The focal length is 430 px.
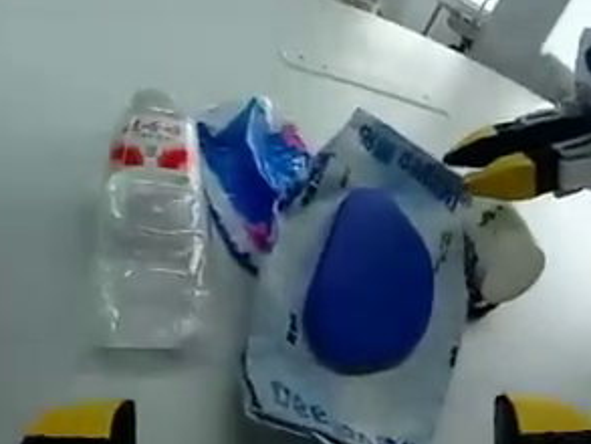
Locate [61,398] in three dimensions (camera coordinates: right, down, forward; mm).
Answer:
(-99, 74, 149)

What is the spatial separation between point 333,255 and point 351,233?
0.021 meters

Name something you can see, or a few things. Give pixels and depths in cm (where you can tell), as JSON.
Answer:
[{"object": "blue snack bag", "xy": [253, 170], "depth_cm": 29.5}, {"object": "leaf-print paper cup", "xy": [505, 261], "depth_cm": 25.3}, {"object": "clear water bottle", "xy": [148, 241]}]

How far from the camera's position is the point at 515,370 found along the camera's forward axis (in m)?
0.266

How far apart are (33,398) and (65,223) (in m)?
0.104

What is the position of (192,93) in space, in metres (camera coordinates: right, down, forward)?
(-0.094, -0.116, 0.368)

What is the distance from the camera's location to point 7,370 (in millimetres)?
145

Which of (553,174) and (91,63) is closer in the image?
(553,174)

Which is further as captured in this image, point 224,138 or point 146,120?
point 224,138

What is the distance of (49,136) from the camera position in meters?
0.257

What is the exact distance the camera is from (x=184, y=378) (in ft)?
0.593

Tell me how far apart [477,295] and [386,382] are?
0.121 meters

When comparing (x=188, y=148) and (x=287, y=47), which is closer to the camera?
(x=188, y=148)

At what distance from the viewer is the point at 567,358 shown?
0.298 m

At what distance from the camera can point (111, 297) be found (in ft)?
0.569

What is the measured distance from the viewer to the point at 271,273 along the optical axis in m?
0.198

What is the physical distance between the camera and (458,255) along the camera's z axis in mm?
266

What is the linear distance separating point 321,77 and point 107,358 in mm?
443
